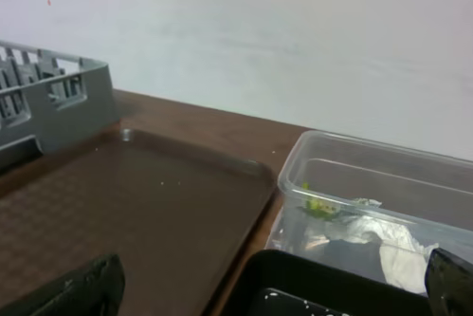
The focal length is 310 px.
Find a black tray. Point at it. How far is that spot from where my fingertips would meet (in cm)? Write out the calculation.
Where the fingertips would meet: at (267, 278), depth ≈ 9.5 cm
Black tray: at (337, 293), depth ≈ 26.4 cm
Forward = object depth − fingertip depth = 26.4 − 9.5 = 16.9 cm
Right of the fingertips ≈ 6.0 cm
Down from the fingertips ≈ 7.5 cm
Distance = √(forward² + right² + down²) = √(16.9² + 6.0² + 7.5²) = 19.4 cm
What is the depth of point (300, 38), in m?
0.55
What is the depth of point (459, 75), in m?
0.50
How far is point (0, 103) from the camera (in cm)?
38.6
